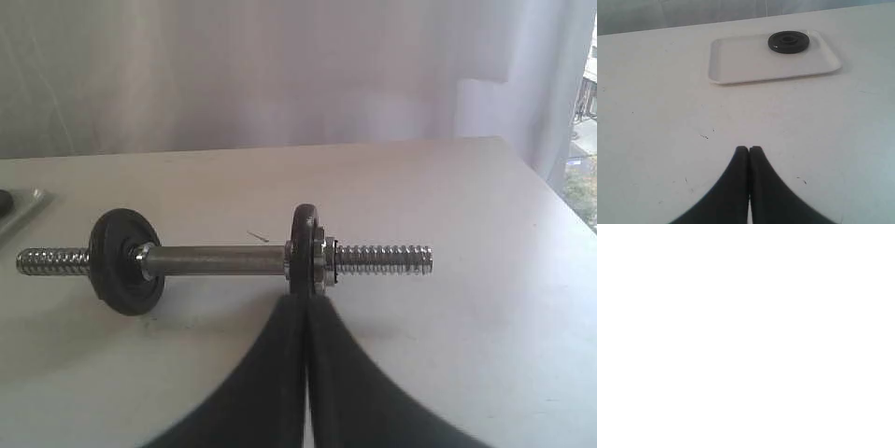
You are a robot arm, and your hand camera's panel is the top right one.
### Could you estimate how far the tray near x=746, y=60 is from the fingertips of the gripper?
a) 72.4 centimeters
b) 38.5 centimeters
b)

